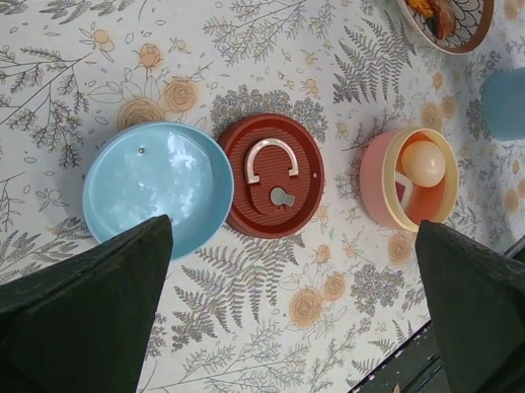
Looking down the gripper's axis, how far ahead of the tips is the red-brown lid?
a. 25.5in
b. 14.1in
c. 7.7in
c. 7.7in
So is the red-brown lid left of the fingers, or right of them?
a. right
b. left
b. left
